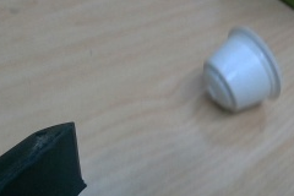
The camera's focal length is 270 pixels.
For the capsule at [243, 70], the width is 4.3 cm.
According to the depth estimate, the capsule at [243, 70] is 15.1 cm from the camera.
